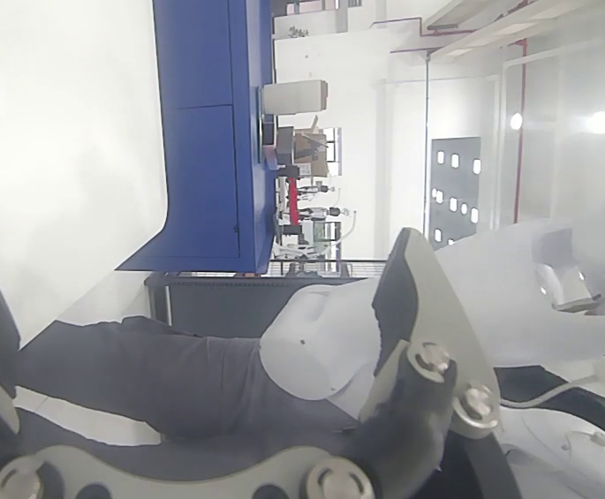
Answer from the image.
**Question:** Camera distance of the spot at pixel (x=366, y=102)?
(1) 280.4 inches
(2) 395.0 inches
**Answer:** (1) 280.4 inches

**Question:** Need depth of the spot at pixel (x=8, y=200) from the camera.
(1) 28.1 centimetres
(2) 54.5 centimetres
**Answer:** (1) 28.1 centimetres

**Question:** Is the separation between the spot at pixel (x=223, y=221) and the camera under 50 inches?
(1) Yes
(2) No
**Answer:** (1) Yes

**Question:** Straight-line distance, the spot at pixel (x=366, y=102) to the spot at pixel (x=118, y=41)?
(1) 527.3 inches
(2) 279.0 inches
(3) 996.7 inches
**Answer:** (2) 279.0 inches

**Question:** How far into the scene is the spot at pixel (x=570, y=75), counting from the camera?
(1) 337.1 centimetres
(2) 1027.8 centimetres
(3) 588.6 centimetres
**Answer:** (3) 588.6 centimetres

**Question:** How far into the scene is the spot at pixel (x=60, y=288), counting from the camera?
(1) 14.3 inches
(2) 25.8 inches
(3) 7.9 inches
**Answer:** (1) 14.3 inches

